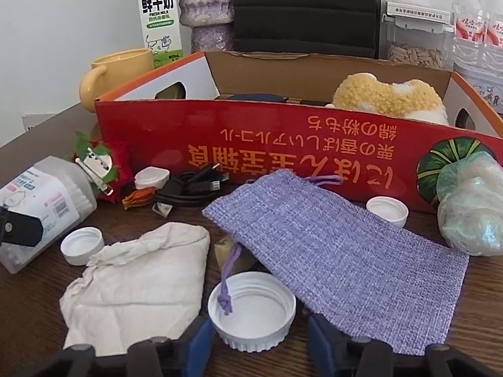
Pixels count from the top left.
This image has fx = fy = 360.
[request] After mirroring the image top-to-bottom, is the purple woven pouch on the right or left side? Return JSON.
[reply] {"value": "right"}
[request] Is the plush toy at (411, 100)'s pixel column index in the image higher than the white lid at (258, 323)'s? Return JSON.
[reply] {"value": "yes"}
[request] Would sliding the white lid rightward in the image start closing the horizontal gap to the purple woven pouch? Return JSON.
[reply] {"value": "yes"}
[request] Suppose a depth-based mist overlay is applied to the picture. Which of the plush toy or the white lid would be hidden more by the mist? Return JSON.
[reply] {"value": "the plush toy"}
